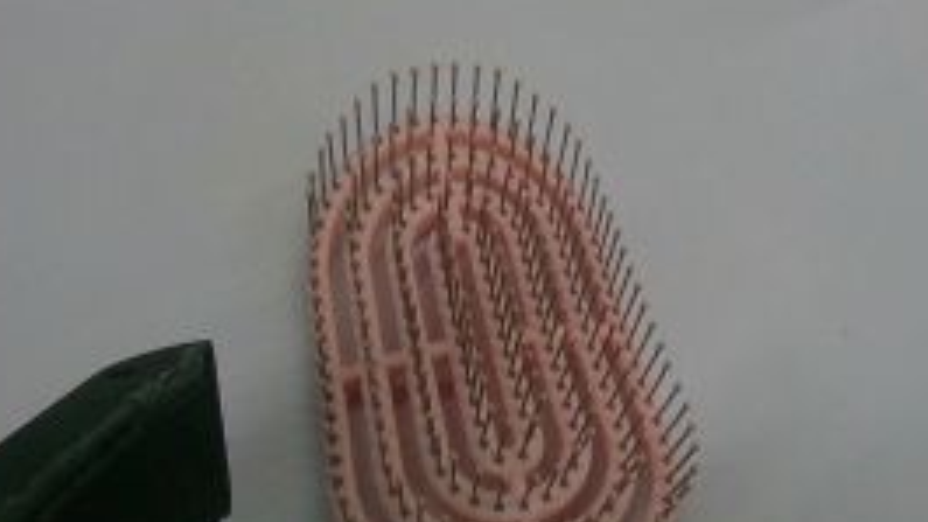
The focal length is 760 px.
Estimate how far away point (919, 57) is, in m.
0.246
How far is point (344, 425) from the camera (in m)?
0.161
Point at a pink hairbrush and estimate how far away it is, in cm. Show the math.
Pixel: (506, 425)
Opposite edges: (323, 425), (678, 386)
Span in pixels = √((678 − 323)² + (425 − 386)²) = 357 px
True span ≈ 8.2 cm
Depth = focal length × true span ÷ span in pixels = 760 × 8.2 ÷ 357 = 17.5 cm
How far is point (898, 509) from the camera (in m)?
0.171
